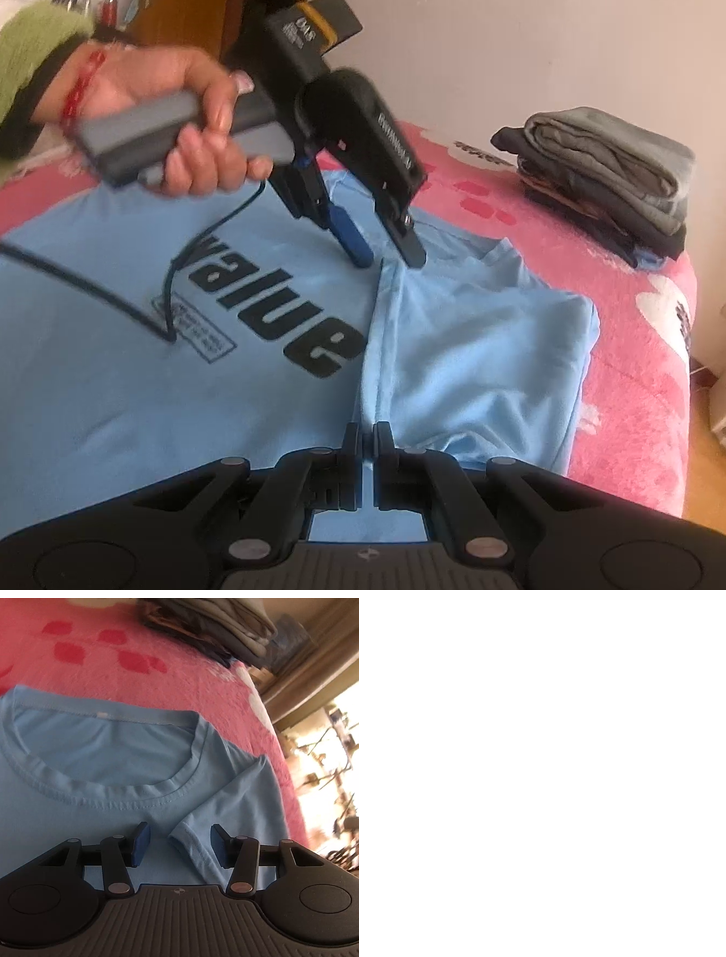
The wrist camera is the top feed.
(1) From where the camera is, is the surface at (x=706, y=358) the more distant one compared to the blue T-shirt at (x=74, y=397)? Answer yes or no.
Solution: Yes
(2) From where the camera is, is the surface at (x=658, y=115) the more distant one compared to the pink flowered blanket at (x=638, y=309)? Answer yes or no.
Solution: Yes
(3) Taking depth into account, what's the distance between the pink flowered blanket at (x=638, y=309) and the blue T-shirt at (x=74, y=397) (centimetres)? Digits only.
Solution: 48.6
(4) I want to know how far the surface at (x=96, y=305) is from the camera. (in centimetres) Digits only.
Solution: 23.8
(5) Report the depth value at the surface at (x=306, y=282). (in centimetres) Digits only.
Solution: 28.8
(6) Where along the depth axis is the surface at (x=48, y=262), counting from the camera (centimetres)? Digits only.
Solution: 26.2
